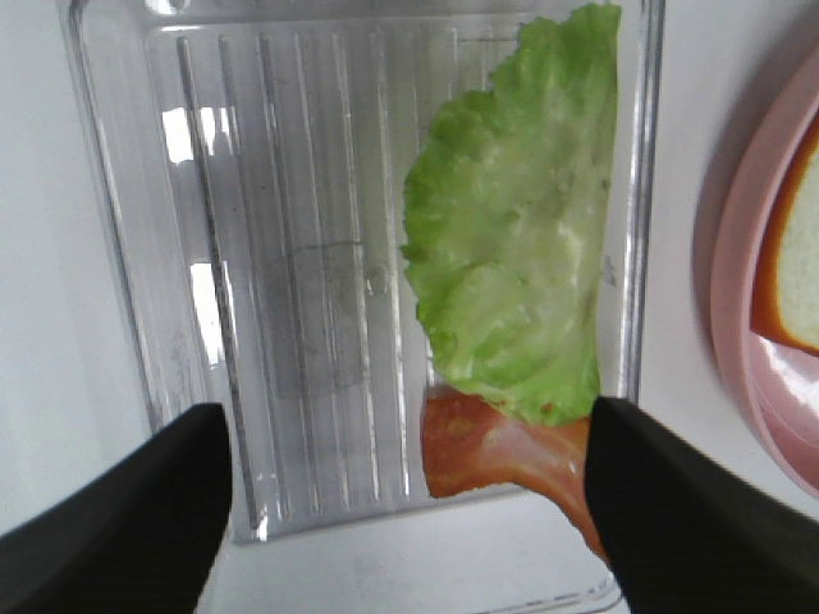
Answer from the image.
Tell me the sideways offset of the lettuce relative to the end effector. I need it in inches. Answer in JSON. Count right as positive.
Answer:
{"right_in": 1.0}
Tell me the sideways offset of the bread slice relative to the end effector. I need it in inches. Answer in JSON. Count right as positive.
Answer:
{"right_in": 5.1}
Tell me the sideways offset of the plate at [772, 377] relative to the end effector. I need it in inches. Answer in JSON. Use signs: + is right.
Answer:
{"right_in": 5.7}
